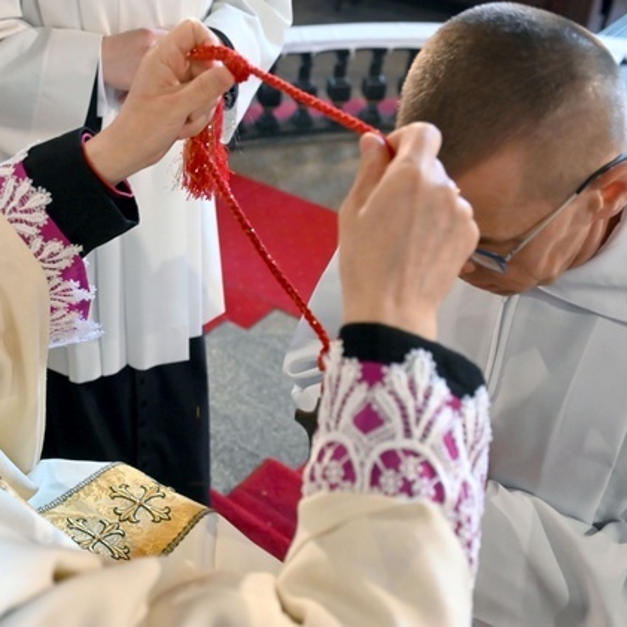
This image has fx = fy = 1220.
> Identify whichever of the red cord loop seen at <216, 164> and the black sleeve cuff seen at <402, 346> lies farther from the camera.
The red cord loop.
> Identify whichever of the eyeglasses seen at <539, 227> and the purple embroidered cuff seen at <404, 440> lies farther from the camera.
The eyeglasses.
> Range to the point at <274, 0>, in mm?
1418 mm.
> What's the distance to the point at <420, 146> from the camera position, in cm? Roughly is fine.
77 cm.
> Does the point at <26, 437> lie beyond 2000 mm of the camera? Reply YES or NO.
NO.
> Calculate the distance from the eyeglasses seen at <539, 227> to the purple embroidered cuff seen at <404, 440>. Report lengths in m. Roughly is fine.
0.31 m.
